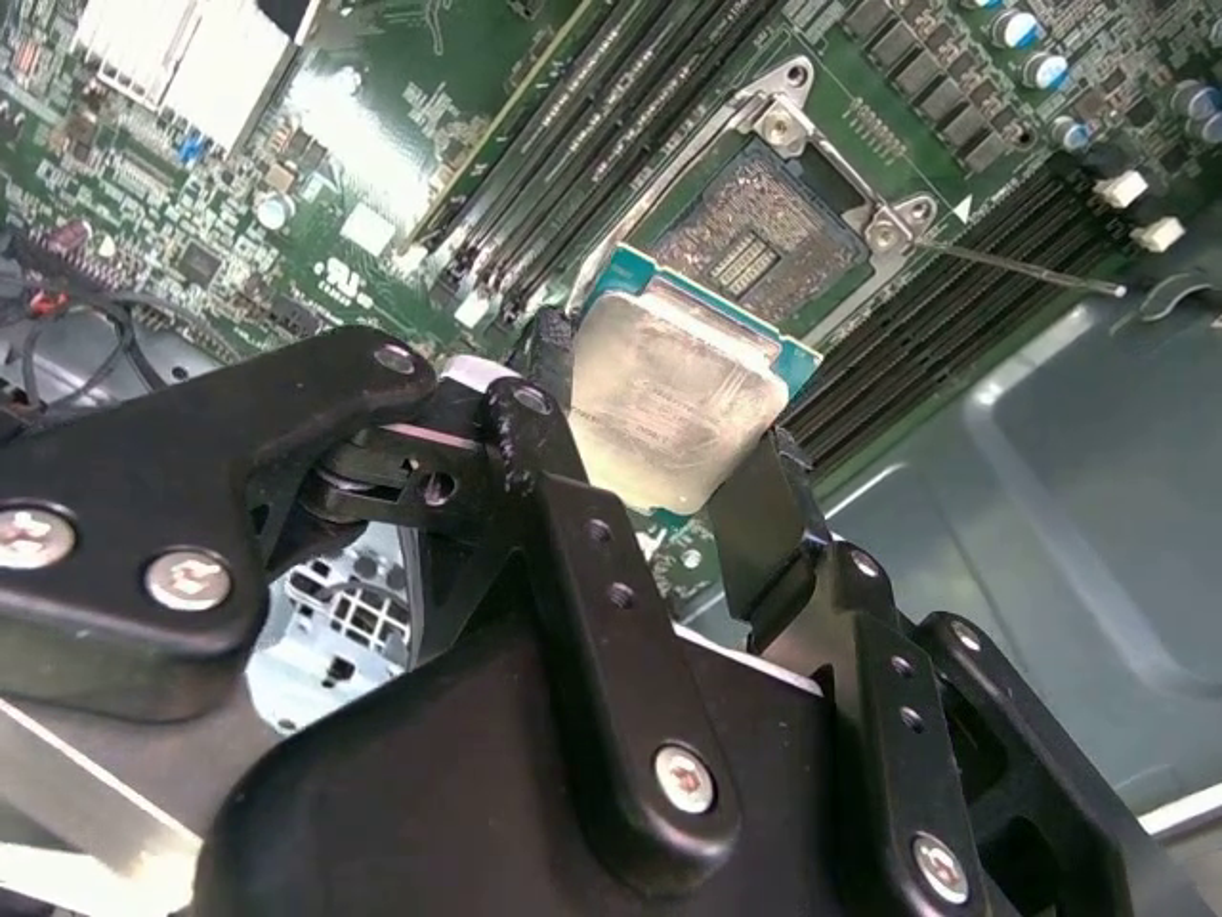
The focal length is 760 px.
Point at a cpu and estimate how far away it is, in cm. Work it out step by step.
Position in the image: (671, 383)
Opposite edges: (573, 340), (751, 445)
Apparent span = sqrt((751 - 573)**2 + (445 - 340)**2) = 207 px
Actual span ~ 4.1 cm
Depth = focal length * actual span / apparent span = 760 * 4.1 / 207 = 15.1 cm
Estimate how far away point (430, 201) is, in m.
0.227
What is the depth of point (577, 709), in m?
0.067
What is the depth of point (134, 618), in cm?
5.5
